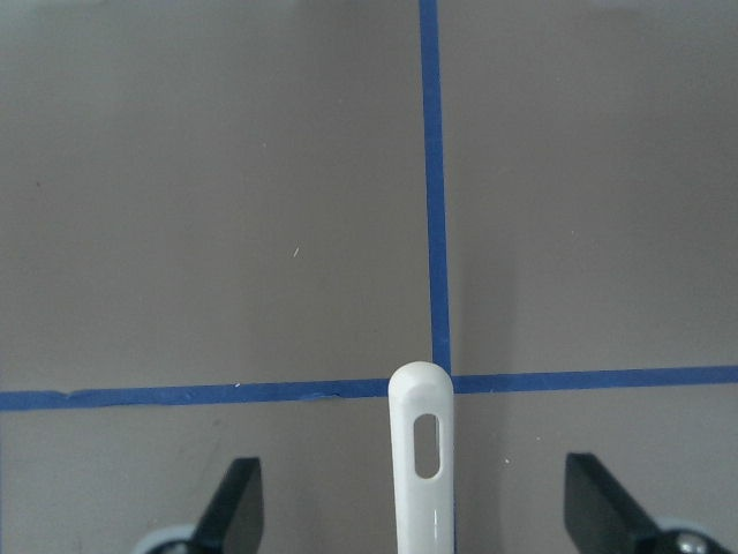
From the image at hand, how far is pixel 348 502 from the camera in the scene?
28.5 cm

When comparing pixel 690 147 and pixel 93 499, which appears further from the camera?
pixel 690 147

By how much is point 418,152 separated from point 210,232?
119 mm

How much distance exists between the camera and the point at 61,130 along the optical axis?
278 millimetres

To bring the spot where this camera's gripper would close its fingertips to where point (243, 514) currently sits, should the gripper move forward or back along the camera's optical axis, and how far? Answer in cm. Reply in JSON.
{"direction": "back", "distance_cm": 3.4}

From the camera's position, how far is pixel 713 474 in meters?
0.30

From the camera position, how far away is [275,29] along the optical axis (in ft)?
0.94

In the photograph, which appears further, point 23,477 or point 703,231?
point 703,231

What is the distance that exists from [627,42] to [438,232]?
151 mm

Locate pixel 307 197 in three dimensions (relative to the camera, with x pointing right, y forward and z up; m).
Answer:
(-0.034, 0.285, 0.043)

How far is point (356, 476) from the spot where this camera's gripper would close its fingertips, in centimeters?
13.5

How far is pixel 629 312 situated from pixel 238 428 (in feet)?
0.73

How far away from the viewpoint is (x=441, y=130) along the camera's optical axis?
0.952 feet

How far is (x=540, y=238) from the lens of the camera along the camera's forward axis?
0.961 ft

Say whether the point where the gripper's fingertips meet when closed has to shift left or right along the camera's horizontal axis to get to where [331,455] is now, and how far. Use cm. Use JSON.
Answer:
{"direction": "left", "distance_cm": 3.3}

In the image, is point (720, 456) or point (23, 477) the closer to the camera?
point (23, 477)

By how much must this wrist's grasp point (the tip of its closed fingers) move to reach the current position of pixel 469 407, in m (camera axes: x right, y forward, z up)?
(0.042, 0.129, -0.012)

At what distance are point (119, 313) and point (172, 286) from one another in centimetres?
3.1

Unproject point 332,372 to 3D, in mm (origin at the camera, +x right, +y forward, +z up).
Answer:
(-20, 286, -50)

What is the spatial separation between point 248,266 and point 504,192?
144 millimetres

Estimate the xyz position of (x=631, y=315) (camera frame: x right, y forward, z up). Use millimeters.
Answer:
(144, 296, -20)

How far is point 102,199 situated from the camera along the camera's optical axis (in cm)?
27.9

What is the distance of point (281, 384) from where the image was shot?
284 mm

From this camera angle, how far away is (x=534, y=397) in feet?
0.96

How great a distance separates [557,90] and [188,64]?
200mm
